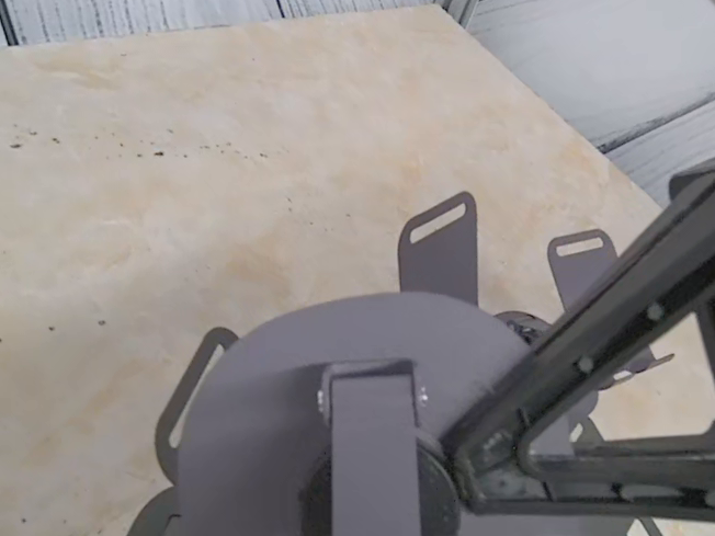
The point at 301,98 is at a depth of 0.562m.
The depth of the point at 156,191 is 0.434m.
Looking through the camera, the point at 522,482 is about 0.139m away.
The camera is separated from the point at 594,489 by 0.138m.
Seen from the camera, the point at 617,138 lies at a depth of 0.694m.
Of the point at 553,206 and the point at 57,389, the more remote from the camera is the point at 553,206.
